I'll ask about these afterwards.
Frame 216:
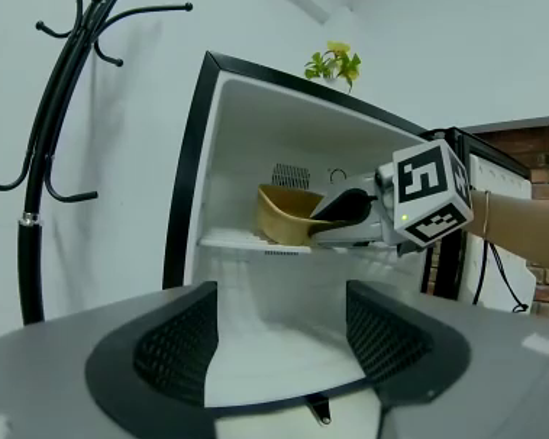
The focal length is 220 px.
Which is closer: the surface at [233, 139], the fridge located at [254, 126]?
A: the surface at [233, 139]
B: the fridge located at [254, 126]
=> B
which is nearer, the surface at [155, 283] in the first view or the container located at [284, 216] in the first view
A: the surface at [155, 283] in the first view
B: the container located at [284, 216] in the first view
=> B
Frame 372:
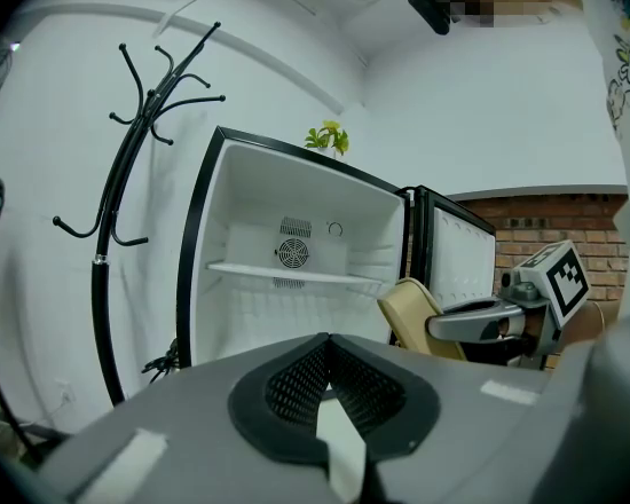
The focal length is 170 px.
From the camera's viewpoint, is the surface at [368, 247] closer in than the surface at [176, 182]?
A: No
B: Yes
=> B
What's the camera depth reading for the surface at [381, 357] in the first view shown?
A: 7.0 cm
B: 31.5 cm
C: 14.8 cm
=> A
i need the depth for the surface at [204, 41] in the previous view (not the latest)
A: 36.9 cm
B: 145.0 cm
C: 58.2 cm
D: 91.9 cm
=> C
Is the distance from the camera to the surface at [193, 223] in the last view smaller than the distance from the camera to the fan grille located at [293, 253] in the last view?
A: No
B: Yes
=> B
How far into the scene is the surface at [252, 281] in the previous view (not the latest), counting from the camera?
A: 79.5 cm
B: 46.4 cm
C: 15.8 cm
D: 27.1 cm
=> B
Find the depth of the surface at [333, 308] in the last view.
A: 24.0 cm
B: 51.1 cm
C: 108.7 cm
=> B
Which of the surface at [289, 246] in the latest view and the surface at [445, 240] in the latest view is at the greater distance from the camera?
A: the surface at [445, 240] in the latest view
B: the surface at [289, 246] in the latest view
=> B
